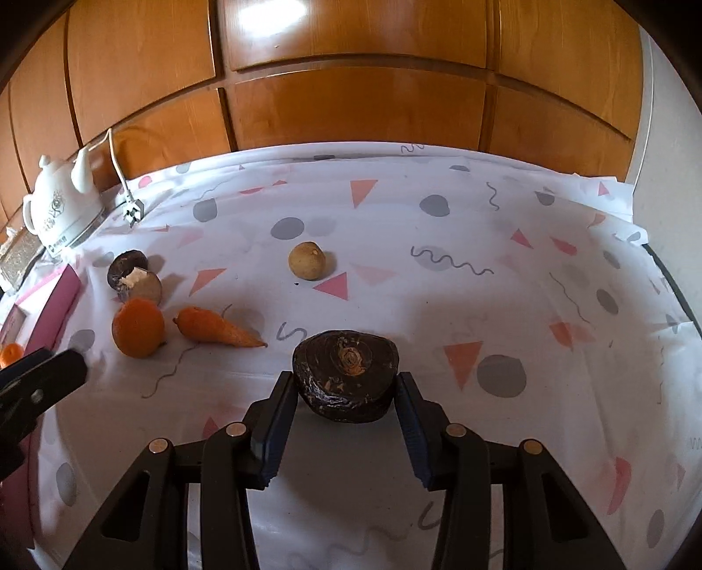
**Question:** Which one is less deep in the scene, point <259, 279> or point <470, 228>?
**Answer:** point <259, 279>

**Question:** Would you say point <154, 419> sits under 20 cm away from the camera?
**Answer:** yes

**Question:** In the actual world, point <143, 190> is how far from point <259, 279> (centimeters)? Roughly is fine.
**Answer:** 36 cm

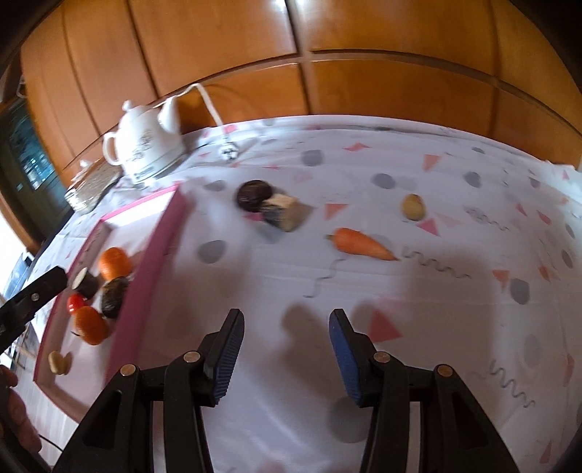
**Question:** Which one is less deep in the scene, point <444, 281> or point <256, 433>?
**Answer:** point <256, 433>

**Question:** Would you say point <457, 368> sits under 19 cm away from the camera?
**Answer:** yes

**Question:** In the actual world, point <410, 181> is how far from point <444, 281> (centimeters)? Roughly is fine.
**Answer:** 15 cm

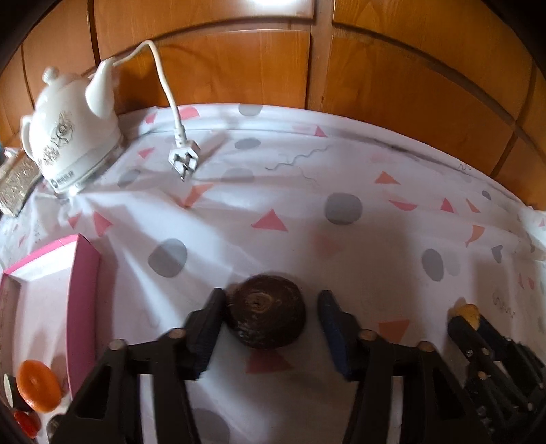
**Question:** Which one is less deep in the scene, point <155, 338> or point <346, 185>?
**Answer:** point <155, 338>

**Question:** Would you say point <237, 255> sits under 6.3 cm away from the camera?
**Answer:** no

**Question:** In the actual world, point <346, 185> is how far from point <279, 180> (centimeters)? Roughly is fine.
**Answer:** 6 cm

